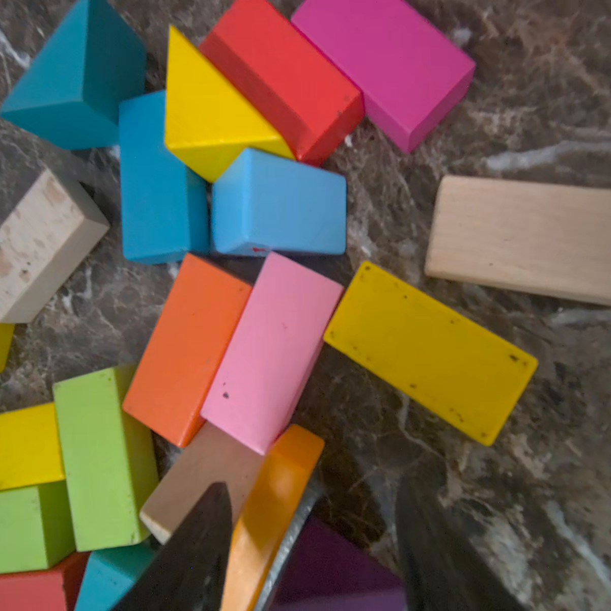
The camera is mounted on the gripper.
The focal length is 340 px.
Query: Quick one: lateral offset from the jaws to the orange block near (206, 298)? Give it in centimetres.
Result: left 4.0
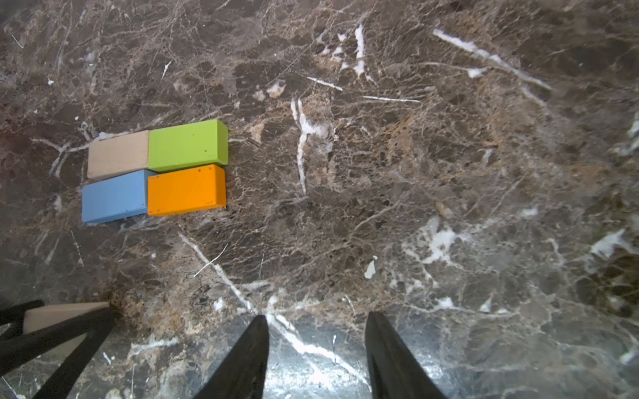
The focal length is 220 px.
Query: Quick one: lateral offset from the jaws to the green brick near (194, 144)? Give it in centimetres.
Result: left 9.6
